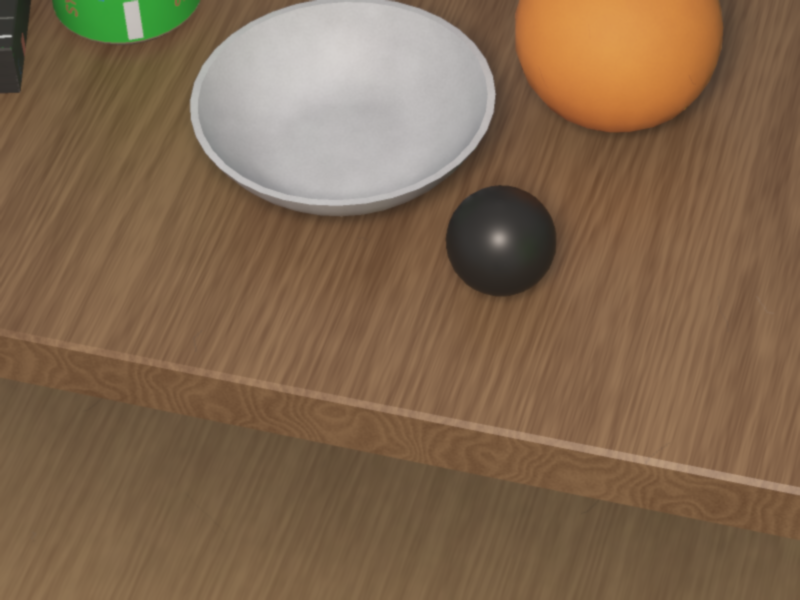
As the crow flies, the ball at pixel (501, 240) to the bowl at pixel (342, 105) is 5.3 in.
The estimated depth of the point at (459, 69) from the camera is 41.5 in.
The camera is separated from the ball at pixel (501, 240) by 38.1 in.
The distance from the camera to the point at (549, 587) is 67.5 in.
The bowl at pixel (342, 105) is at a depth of 42.2 in.
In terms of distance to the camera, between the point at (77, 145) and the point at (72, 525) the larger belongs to the point at (72, 525).
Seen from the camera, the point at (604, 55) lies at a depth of 39.6 in.
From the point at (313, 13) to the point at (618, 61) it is 5.6 in.
